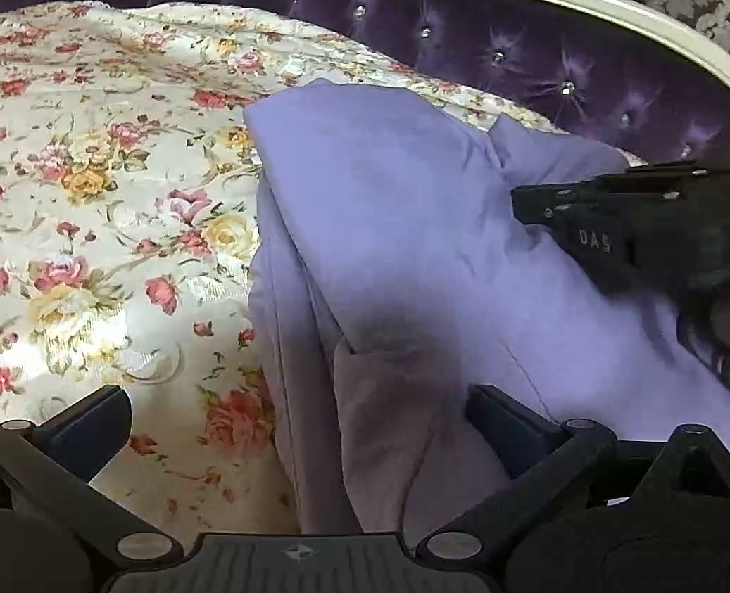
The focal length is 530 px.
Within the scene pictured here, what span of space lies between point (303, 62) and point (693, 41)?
0.51 meters

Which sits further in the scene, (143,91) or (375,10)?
(375,10)

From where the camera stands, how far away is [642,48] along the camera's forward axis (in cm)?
54.4

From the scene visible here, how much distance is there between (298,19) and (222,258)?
0.56 m

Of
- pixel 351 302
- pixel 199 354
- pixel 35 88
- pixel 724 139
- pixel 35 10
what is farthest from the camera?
pixel 724 139

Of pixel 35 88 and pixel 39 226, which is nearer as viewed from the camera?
pixel 39 226

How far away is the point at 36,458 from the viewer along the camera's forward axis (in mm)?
75

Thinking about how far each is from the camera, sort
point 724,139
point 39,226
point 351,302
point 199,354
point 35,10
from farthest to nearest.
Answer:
1. point 724,139
2. point 35,10
3. point 39,226
4. point 199,354
5. point 351,302

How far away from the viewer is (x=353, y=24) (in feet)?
2.08

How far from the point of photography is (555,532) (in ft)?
0.21

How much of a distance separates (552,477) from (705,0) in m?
0.72

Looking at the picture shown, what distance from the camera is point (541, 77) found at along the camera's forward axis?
0.59 meters

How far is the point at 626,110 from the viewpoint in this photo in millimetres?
576

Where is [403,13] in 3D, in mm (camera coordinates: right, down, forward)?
(59, -367, 614)

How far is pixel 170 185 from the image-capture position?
23.7 cm

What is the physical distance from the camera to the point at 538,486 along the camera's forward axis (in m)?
0.08

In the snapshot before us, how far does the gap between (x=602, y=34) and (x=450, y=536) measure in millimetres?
670

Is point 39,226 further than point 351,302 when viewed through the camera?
Yes

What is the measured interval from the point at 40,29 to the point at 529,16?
0.56 meters

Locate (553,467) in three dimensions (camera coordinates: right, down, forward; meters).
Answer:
(0.033, 0.029, 0.083)

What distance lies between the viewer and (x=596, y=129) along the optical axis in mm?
596

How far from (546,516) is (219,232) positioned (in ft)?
0.60

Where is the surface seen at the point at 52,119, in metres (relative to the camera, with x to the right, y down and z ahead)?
(-0.184, -0.106, 0.260)
